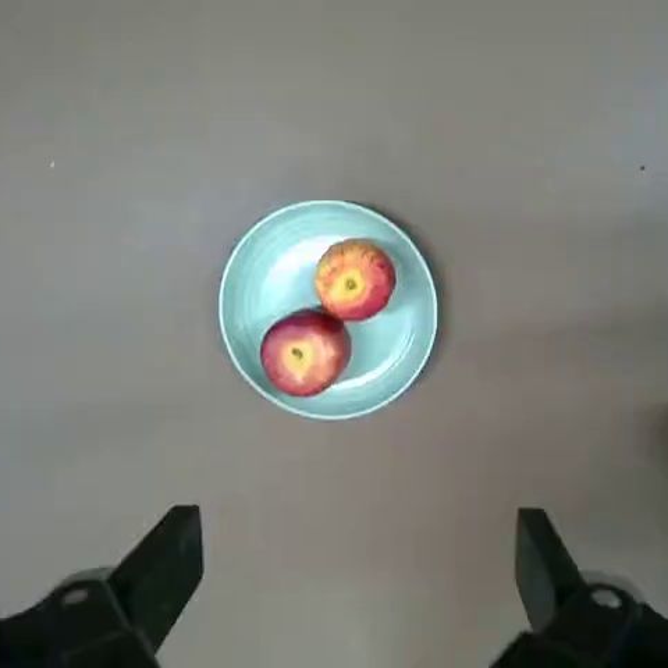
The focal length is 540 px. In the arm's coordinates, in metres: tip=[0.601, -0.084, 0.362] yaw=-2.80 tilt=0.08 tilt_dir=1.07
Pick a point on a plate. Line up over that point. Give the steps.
Plate: at (397, 348)
Where the gripper would land: (410, 329)
Gap right in the picture ≈ -0.012 m
Gap up in the picture ≈ -0.019 m
Picture right, in the arm's axes = (cos(yaw), sin(yaw)) = (cos(-2.80), sin(-2.80)) = (-0.942, -0.335)
Picture up, in the arm's axes = (-sin(yaw), cos(yaw)) = (0.335, -0.942)
Move = gap right × picture right + gap up × picture up = -0.012 × (-0.942, -0.335) + (-0.019) × (0.335, -0.942) = (0.005, 0.022) m
New position = tip + move = (0.601, -0.084) + (0.005, 0.022) = (0.606, -0.062) m
Length of the move = √(0.005² + 0.022²) = 0.023 m
Already lined up (within 0.02 m)? 0.023 ≥ 0.02, so no
